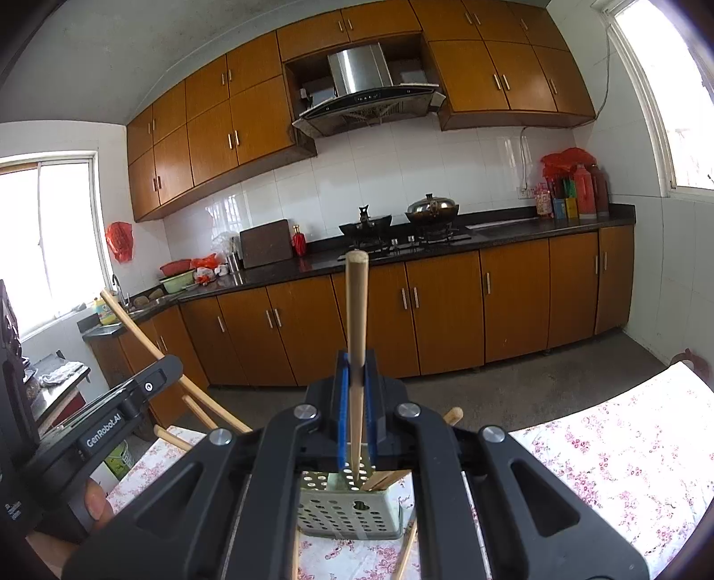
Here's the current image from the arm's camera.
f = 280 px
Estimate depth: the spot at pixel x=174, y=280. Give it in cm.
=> 189.3
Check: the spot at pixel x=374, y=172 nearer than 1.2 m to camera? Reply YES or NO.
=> NO
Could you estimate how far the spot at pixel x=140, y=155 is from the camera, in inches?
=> 61.7
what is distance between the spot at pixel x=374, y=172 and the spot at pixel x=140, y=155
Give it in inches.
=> 78.5
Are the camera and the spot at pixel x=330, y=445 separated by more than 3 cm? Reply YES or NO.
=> YES
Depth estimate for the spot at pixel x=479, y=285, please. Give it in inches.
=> 51.1
